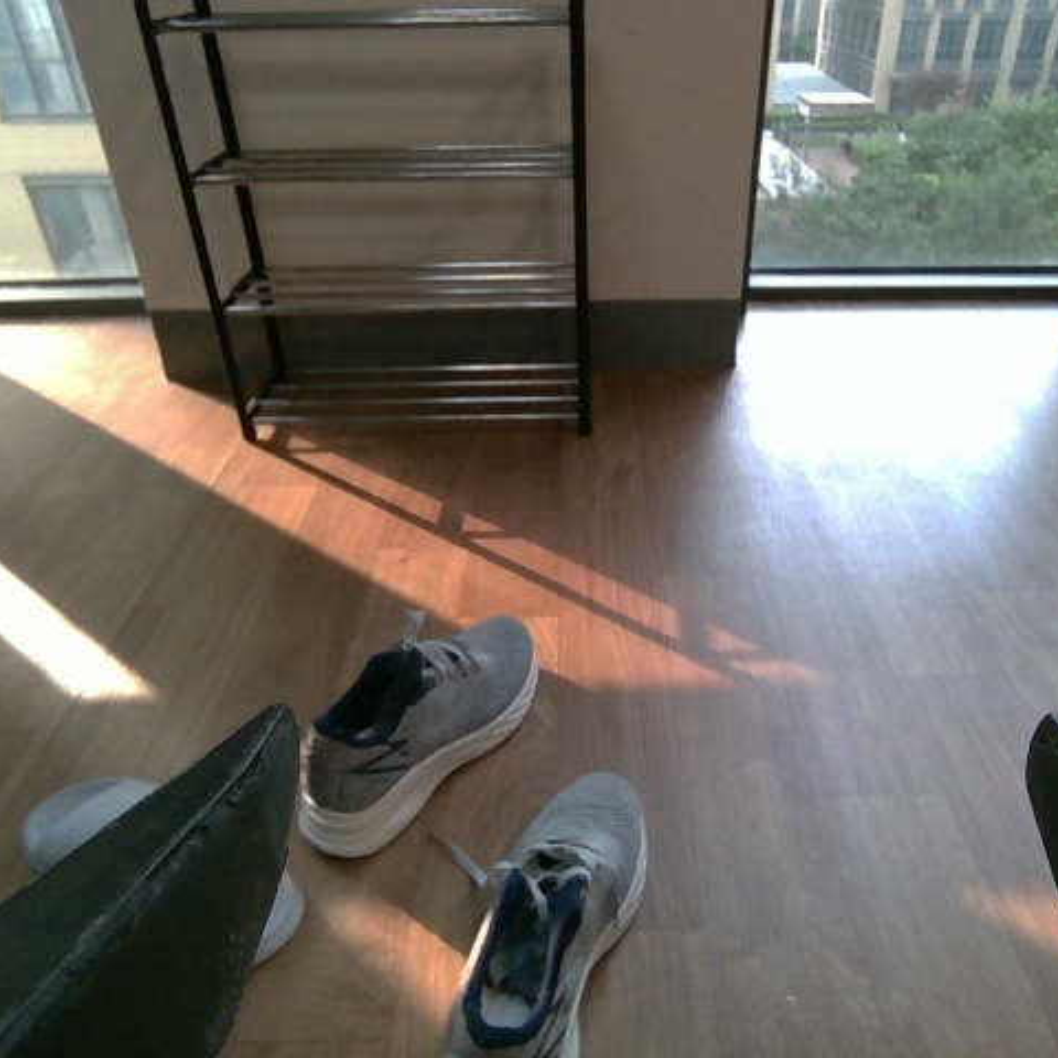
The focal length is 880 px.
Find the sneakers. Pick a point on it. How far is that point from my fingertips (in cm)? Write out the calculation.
Where the fingertips would meet: at (662, 736), depth ≈ 10.0 cm
Sneakers: at (417, 726), depth ≈ 67.7 cm
Ahead = object depth - fingertip depth = 67.7 - 10.0 = 57.7 cm
Right of the fingertips ≈ -14.4 cm
Down from the fingertips ≈ 12.2 cm
Straight-line distance = √(ahead² + right² + down²) = √(57.7² + (-14.4)² + 12.2²) = 60.7 cm
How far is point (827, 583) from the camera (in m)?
0.96
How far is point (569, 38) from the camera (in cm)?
115.4
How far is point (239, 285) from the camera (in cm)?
134.8
